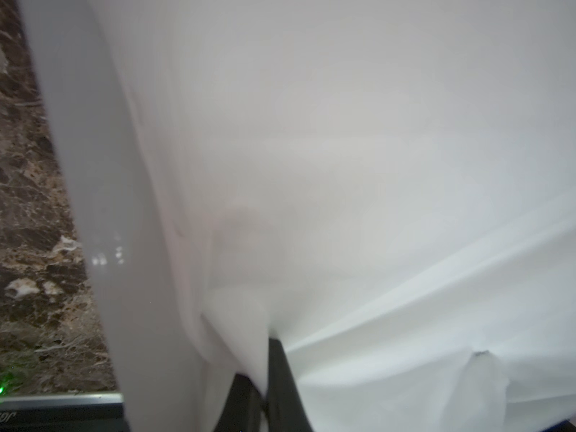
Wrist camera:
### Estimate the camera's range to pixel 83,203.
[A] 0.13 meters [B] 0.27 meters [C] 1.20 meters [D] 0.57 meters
A

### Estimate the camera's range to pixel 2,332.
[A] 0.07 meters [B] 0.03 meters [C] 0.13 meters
C

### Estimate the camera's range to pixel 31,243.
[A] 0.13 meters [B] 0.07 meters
A

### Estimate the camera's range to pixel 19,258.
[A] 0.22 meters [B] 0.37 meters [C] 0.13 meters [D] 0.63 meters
C

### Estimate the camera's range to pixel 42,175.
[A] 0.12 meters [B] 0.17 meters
A

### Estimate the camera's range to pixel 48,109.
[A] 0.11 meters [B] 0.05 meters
A

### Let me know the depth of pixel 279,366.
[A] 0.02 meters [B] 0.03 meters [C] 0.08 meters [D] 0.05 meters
C

